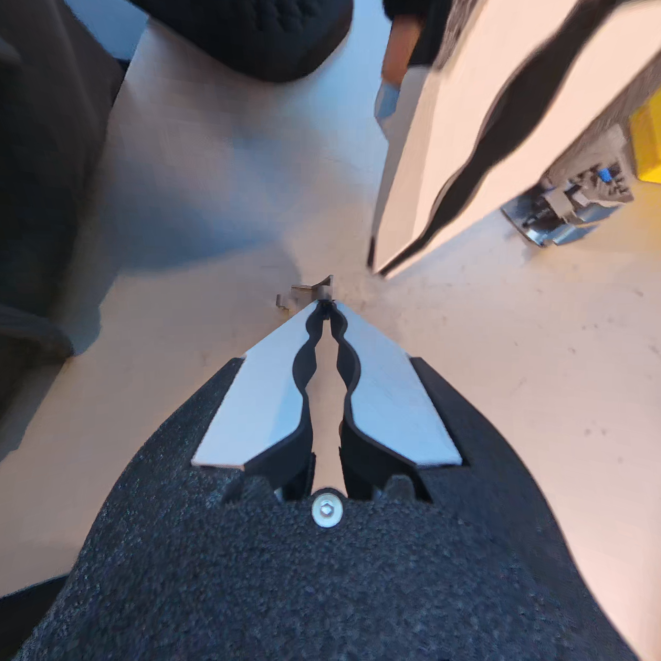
Question: Range to the surface at (x=490, y=363)?
Answer: Around 18.7 cm.

Question: From where this photo was taken, how far away is the grey brick assembly at (x=572, y=203)?
Answer: Depth: 21.5 cm.

Question: How far away does the pale counter at (x=500, y=358) sit from the point where this was shot?
Answer: That's 18.9 cm.

Question: What is the distance between the surface at (x=384, y=467) and the grey brick assembly at (x=572, y=203), measured point to point?
Answer: The distance is about 26.3 cm.

Question: how far is it the yellow block at (x=647, y=143) to the surface at (x=490, y=363)
Answer: I get 22.5 cm.

Question: If you measured straight from the surface at (x=351, y=251) to the pale counter at (x=500, y=358) with a ruler, what would you get?
Answer: About 12.5 cm, straight-line.

